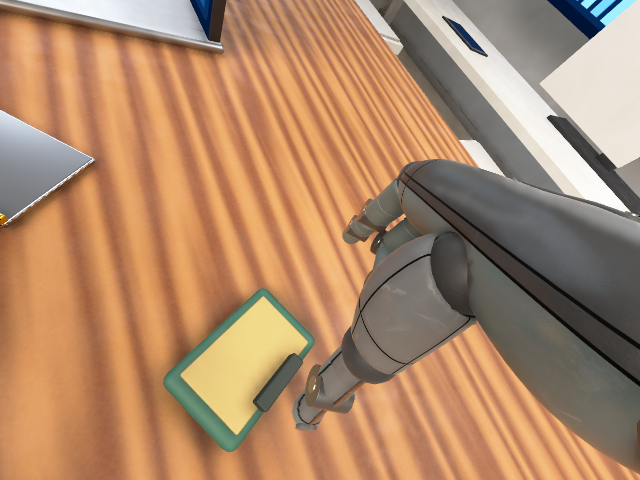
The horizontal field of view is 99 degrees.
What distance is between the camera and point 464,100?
3.123 metres

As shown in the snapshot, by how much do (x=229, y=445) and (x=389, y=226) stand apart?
399mm

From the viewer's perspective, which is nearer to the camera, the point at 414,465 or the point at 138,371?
the point at 138,371

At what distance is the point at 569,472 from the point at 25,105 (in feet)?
2.940

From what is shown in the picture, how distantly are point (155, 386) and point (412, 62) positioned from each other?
13.689 ft

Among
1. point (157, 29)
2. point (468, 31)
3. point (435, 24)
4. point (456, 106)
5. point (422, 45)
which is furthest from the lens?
point (422, 45)

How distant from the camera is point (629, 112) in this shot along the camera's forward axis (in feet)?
3.513

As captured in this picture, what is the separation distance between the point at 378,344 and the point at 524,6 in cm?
382.8

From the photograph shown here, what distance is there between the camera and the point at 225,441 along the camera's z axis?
0.758ft

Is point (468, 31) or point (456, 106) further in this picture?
point (456, 106)

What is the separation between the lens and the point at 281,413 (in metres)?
0.283

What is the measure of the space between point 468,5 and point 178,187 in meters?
3.956

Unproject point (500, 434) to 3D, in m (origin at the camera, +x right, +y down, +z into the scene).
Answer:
(0.262, 0.283, 0.395)

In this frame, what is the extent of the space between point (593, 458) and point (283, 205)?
666 millimetres

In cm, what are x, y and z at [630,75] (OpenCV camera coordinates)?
(120.0, -63.6, 105.1)

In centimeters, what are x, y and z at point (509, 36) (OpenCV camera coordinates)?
(187.3, -201.1, 268.9)

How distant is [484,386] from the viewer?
0.425 m

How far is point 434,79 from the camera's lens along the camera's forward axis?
328.5 cm

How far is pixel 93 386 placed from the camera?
0.756ft

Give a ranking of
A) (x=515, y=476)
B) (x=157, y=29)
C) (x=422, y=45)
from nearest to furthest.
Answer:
(x=515, y=476) → (x=157, y=29) → (x=422, y=45)

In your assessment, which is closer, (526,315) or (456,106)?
(526,315)

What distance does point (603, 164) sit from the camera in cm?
175.4

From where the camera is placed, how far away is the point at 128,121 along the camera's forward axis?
0.366 meters
